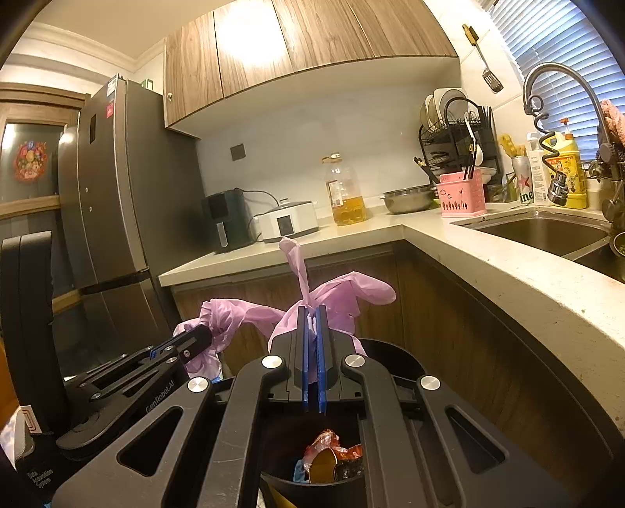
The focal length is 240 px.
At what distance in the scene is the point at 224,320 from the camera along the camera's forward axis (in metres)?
0.17

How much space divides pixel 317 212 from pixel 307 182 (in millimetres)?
176

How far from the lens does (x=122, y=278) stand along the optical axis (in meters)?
0.78

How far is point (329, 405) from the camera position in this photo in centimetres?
6.9

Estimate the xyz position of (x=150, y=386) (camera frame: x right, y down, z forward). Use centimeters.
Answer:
(-6.7, 5.4, 7.3)

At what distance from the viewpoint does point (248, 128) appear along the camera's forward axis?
1.26 meters

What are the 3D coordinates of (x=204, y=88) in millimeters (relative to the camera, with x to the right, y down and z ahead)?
(-521, -823, 896)

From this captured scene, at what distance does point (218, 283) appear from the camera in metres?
0.87

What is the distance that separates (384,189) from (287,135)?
24.33 inches

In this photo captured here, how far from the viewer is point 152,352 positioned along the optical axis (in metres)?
0.13

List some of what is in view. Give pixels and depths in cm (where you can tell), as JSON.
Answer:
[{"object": "grey fridge", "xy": [109, 203], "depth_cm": 71.9}, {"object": "bin", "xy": [402, 352], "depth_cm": 26.2}, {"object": "sink", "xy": [547, 235]}]

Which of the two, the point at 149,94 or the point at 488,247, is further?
the point at 149,94

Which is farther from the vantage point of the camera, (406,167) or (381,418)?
(406,167)

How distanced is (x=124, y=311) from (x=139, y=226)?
1.297 feet

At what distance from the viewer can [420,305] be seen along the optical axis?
72.0 cm

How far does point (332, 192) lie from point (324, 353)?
1039 mm

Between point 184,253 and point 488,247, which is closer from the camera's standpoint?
point 488,247

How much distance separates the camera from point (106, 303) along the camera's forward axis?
0.84 metres
